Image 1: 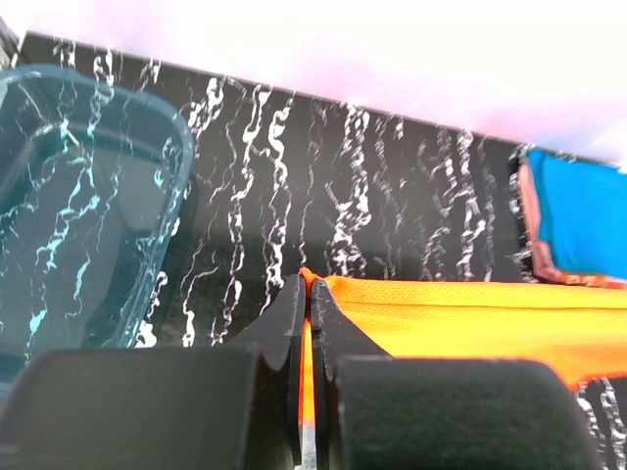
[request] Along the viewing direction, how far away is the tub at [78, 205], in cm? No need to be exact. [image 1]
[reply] 50 cm
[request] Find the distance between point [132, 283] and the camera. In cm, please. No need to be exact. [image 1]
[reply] 49 cm
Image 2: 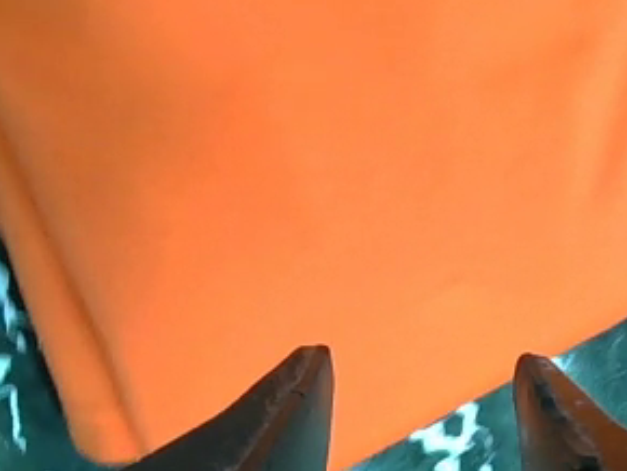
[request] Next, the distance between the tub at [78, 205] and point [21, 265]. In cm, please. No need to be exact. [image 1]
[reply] 10 cm
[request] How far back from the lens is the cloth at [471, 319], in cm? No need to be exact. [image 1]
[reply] 18 cm
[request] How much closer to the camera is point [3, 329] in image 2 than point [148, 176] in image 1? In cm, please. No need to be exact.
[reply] 32 cm
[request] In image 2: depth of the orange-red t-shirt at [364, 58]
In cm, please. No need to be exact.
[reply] 19 cm
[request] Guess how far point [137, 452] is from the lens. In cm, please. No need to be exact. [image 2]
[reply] 22 cm
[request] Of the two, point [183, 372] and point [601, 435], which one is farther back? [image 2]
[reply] Point [183, 372]
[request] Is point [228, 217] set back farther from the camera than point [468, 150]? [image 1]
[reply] No
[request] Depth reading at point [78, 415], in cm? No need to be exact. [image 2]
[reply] 21 cm
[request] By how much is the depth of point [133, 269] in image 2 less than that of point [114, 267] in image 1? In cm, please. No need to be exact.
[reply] 30 cm
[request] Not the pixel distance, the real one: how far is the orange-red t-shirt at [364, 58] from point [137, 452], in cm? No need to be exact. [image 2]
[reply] 11 cm
